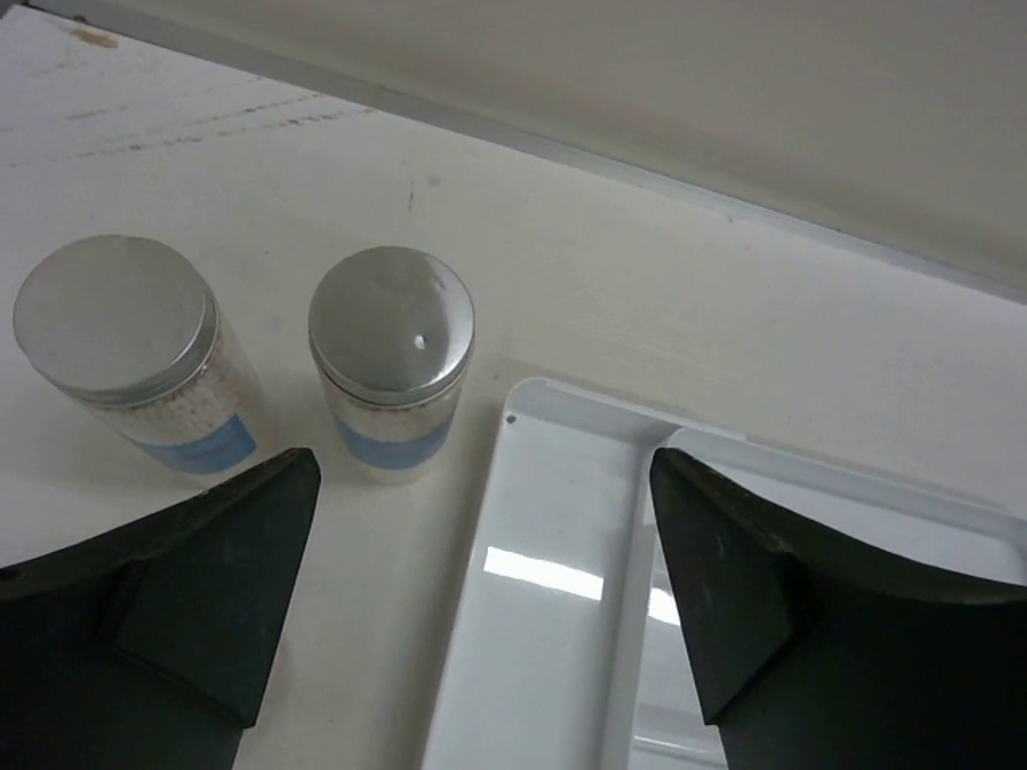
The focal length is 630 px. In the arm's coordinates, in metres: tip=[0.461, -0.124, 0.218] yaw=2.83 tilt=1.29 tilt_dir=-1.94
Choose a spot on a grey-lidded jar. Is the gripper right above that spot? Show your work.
Grey-lidded jar: pixel (390, 312)
Spot straight below the gripper: (418, 570)
Gap right in the picture ≈ -0.024 m
Gap up in the picture ≈ 0.069 m
Picture right, in the arm's axes = (cos(yaw), sin(yaw)) = (cos(2.83), sin(2.83)) = (-0.952, 0.307)
Picture up, in the arm's axes = (-sin(yaw), cos(yaw)) = (-0.307, -0.952)
Move = gap right × picture right + gap up × picture up = -0.024 × (-0.952, 0.307) + 0.069 × (-0.307, -0.952) = (0.002, -0.073) m
Goal = tip + move = (0.461, -0.124) + (0.002, -0.073) = (0.463, -0.197) m
Distance to move = √(0.002² + (-0.073)²) = 0.073 m
Lined up (within 0.02 m)? 0.073 ≥ 0.02, so no
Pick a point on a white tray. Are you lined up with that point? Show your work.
White tray: pixel (565, 674)
Spot straight below the gripper: (418, 570)
Gap right in the picture ≈ 0.079 m
Gap up in the picture ≈ -0.051 m
Picture right, in the arm's axes = (cos(yaw), sin(yaw)) = (cos(2.83), sin(2.83)) = (-0.952, 0.307)
Picture up, in the arm's axes = (-sin(yaw), cos(yaw)) = (-0.307, -0.952)
Move = gap right × picture right + gap up × picture up = 0.079 × (-0.952, 0.307) + (-0.051) × (-0.307, -0.952) = (-0.060, 0.073) m
Goal = tip + move = (0.461, -0.124) + (-0.060, 0.073) = (0.401, -0.051) m
Distance to move = √((-0.060)² + 0.073²) = 0.094 m
Lined up (within 0.02 m)? 0.094 ≥ 0.02, so no
